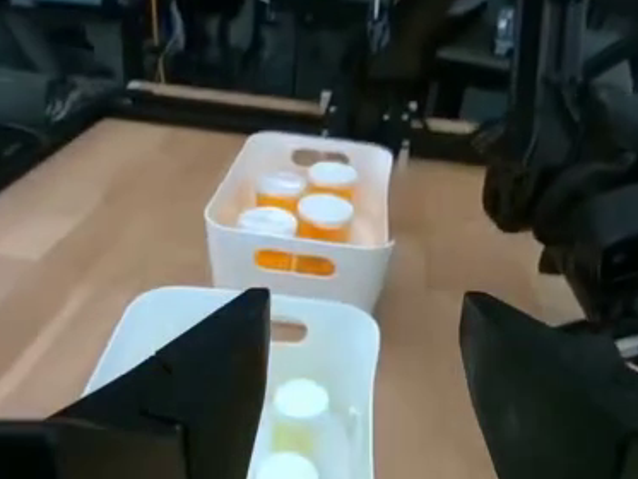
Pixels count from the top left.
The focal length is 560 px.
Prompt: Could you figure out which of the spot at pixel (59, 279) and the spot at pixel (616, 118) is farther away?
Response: Farther: the spot at pixel (59, 279)

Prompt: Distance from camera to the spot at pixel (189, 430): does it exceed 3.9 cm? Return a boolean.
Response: true

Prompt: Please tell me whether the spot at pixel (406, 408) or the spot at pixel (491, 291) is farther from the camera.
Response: The spot at pixel (491, 291) is farther.

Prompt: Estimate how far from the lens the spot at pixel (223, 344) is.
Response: Its depth is about 8.1 cm.

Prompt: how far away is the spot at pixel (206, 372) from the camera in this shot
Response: 7.2 cm or so.

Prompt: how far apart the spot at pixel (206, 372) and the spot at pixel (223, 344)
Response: I'd say 0.9 cm.

